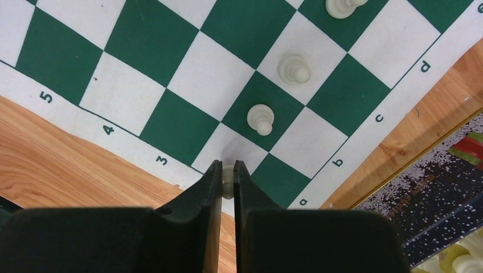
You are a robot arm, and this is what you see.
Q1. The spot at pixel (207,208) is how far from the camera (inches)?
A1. Its depth is about 3.0 inches.

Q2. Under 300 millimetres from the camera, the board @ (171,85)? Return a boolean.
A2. true

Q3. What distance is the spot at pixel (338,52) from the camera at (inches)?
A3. The camera is 5.4 inches from the spot at pixel (338,52).

